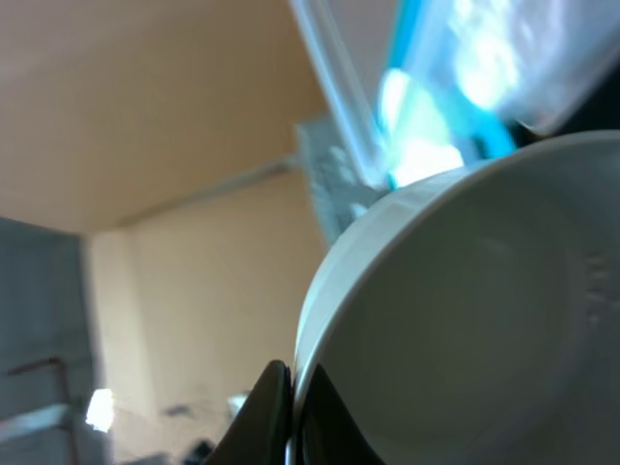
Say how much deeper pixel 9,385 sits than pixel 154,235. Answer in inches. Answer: 42.6 inches
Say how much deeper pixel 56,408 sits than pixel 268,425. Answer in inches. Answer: 88.9 inches
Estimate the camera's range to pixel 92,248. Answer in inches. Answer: 46.4 inches
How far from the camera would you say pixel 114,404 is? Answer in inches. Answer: 44.7 inches
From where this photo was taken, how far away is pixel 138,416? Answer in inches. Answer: 44.4 inches
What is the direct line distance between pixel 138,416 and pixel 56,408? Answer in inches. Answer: 64.0 inches
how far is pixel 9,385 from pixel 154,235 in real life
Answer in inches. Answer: 72.8 inches
